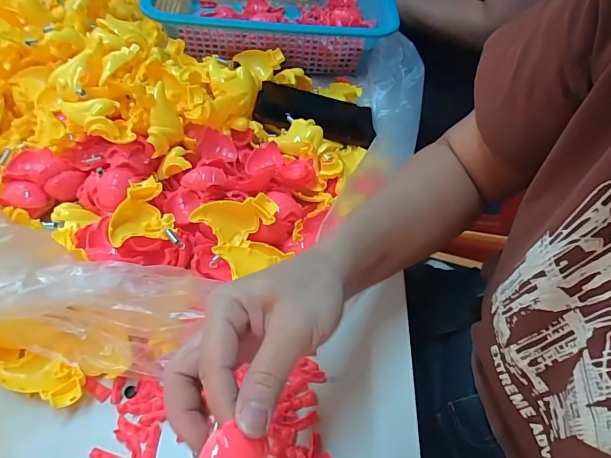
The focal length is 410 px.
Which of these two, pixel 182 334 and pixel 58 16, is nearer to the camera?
pixel 182 334

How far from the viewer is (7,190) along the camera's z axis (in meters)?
0.427

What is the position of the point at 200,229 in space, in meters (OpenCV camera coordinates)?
(-0.104, 0.000, 0.404)

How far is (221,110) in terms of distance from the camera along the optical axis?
0.460 m

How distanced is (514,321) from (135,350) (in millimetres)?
288

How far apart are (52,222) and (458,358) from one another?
0.451 meters

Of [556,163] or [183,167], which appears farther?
[183,167]

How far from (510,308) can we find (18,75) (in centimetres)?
58.4

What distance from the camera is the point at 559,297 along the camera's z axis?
256mm

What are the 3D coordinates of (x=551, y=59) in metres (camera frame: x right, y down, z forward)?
(0.152, -0.105, 0.250)

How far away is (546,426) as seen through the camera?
281mm

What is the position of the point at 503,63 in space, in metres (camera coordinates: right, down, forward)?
(0.146, -0.123, 0.299)

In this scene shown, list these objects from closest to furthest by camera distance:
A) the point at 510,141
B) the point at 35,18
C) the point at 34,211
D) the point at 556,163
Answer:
the point at 556,163 < the point at 510,141 < the point at 34,211 < the point at 35,18

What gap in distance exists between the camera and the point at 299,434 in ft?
1.100

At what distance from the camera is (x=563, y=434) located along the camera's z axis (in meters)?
0.263

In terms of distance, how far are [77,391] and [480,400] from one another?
331 millimetres

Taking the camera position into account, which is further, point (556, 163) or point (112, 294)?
point (112, 294)

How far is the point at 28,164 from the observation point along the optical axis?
1.432 ft

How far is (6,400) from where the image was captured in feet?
1.153

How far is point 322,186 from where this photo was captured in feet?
1.438

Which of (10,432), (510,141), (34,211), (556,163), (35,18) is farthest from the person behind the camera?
(35,18)

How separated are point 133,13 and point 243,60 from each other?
9.72 inches

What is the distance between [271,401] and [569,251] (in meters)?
0.191
